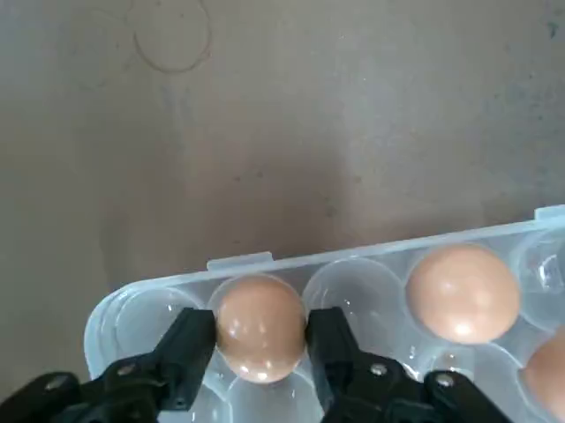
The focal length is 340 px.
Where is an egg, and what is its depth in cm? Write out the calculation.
Pixel: (462, 290)
Endpoints: (430, 329), (500, 259)
Apparent size = √((500 − 430)² + (329 − 259)²) = 99 px
Physical size ≈ 4.1 cm
Depth = focal length × physical size ÷ apparent size = 340 × 4.1 ÷ 99 = 14.1 cm
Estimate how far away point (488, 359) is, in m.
0.163
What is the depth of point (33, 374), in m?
0.210
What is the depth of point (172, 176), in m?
0.187
